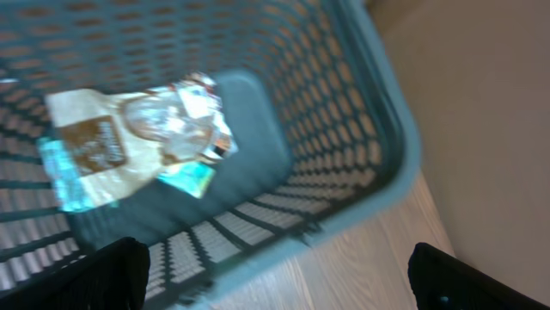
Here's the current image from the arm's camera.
- Left or right: which way must the jaws travel to line up with the black slotted basket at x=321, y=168?
- Right
- Give the along-axis distance from the fingertip plane to the black slotted basket. Give it in cm. A rough figure will do. Don't use digits.
- Thirty centimetres
